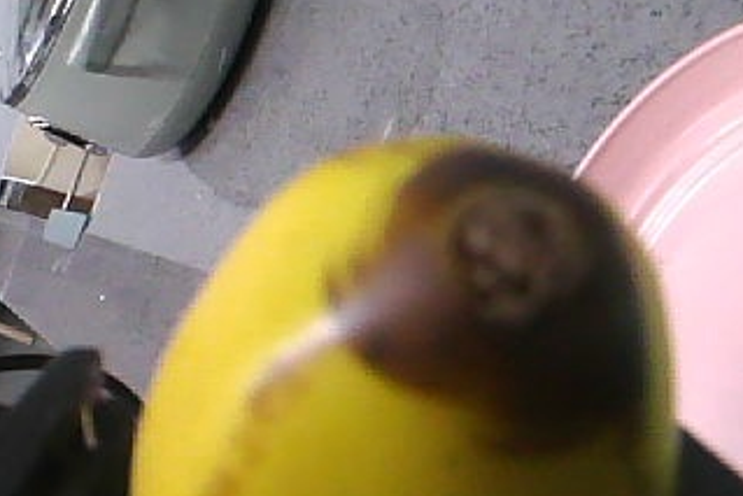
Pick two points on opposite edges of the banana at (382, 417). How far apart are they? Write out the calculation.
Physical span ≈ 3.5 cm
Edges: (143, 417), (671, 417)
Span in the image = 671 - 143 = 528 px
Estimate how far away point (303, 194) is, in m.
0.076
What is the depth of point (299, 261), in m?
0.070
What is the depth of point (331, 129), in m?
0.644
